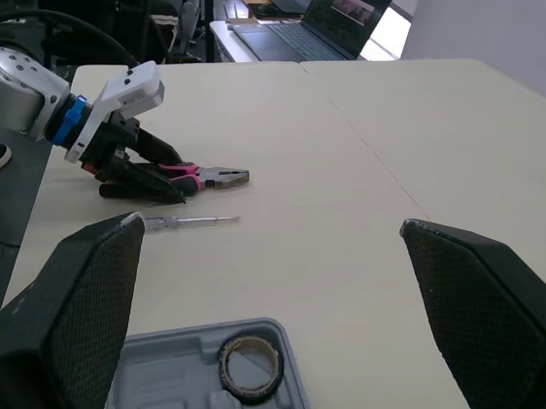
- the tape roll depth from viewpoint (millimetres): 238
- breadth of the tape roll (millimetres): 40
- straight-line distance the tape roll at (247, 383) to the screwdriver at (166, 221) (millimetres): 167
